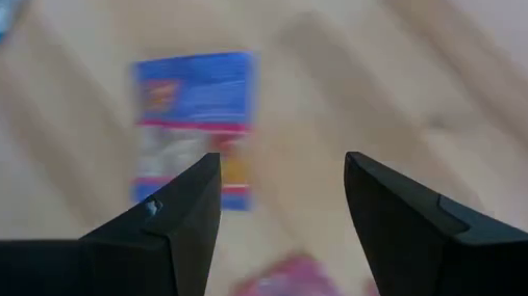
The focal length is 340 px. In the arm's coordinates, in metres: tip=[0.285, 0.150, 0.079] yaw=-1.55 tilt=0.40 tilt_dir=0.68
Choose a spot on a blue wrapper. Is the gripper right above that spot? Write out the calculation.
Blue wrapper: pixel (193, 125)
Going straight down, the gripper lands at: (317, 139)
Offset right in the image: about -0.070 m
Offset up in the image: about 0.006 m
Image right, in the arm's axes = (cos(yaw), sin(yaw)) = (cos(-1.55), sin(-1.55)) = (0.021, -1.000)
Image up, in the arm's axes = (-sin(yaw), cos(yaw)) = (1.000, 0.021)
Move = offset right * image right + offset up * image up = -0.070 * (0.021, -1.000) + 0.006 * (1.000, 0.021) = (0.005, 0.070) m
New position = tip + move = (0.285, 0.150) + (0.005, 0.070) = (0.290, 0.220) m
Distance to move = sqrt(0.005^2 + 0.070^2) = 0.070 m
Lined up (within 0.02 m)? 0.070 >= 0.02, so no
